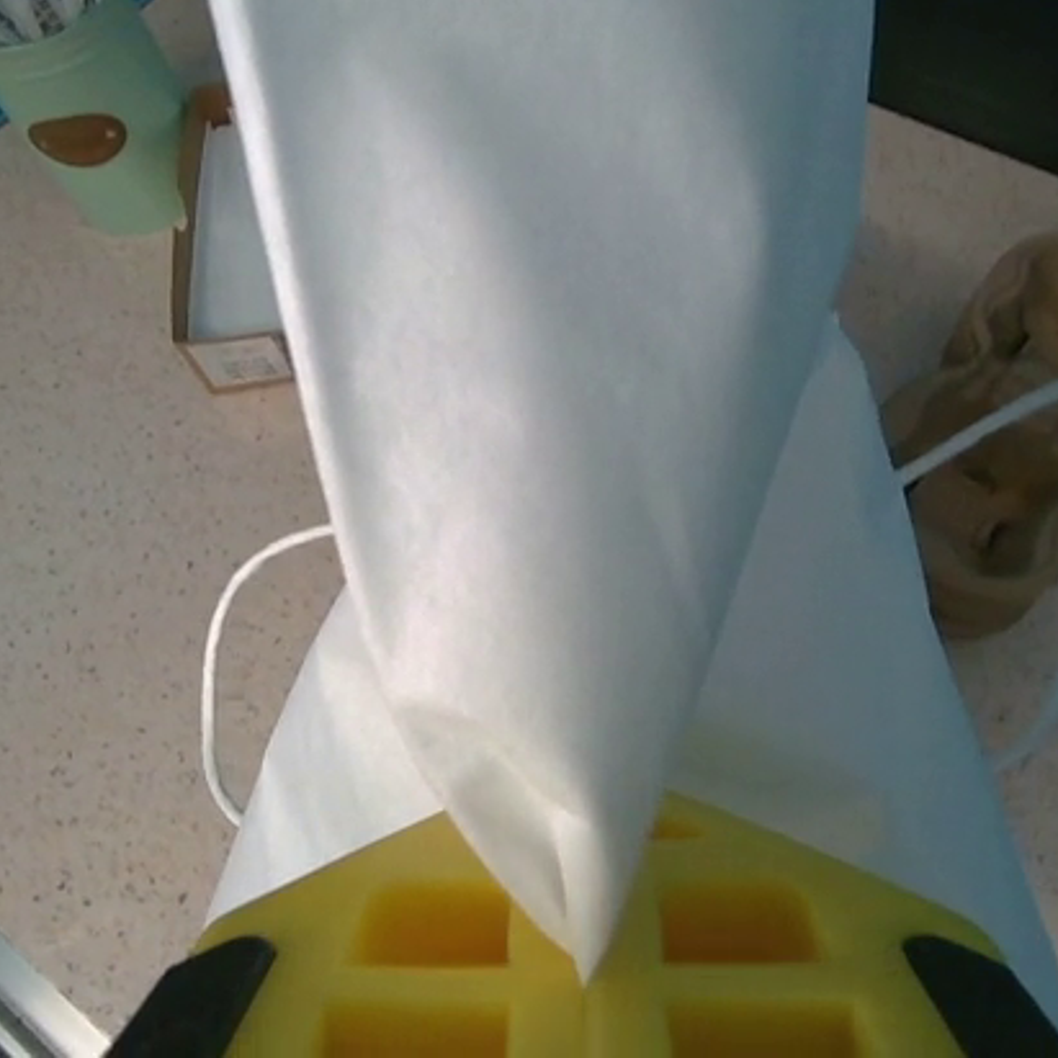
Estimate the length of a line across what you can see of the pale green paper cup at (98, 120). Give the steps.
Physical size ≈ 14.5 cm
Edges: (51, 37), (161, 230)
Size in the image = √((161 − 51)² + (230 − 37)²) = 222 px
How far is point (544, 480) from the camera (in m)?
0.060
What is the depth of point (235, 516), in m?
0.581
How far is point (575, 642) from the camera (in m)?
0.062
